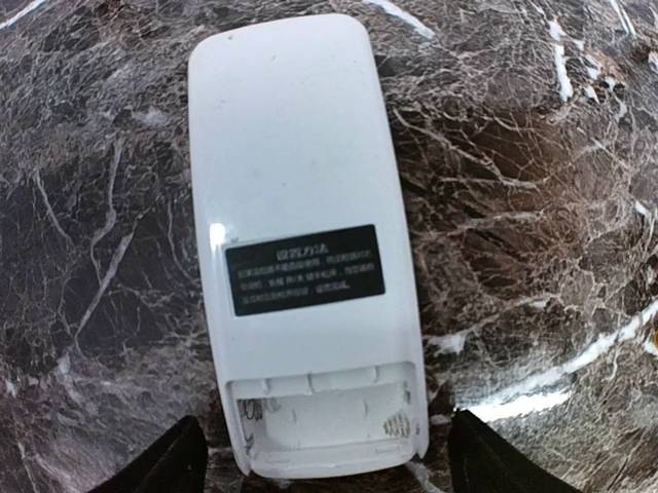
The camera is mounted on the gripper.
<question>I'd like the distance from the camera to the remote control near (297,235). Answer in cm.</question>
<answer>about 8.4 cm</answer>
<question>What's the depth to pixel (275,198) in cm?</question>
<answer>about 8.4 cm</answer>
<question>From this vantage point, how far off is pixel (216,441) in cm?</question>
<answer>about 10.0 cm</answer>
<question>how far away is pixel (267,29) from the camera in this shot
Answer in cm.</question>
<answer>about 8.7 cm</answer>
<question>How far does pixel (338,87) lie from the point of view of this shot in cm?</question>
<answer>about 8.5 cm</answer>
<question>How far does the remote control near (297,235) sit from pixel (275,198) in cm?</question>
<answer>about 1.1 cm</answer>
<question>distance from camera to pixel (352,293) in cm?</question>
<answer>about 8.2 cm</answer>
<question>distance from camera to pixel (533,234) in cm?</question>
<answer>about 9.8 cm</answer>
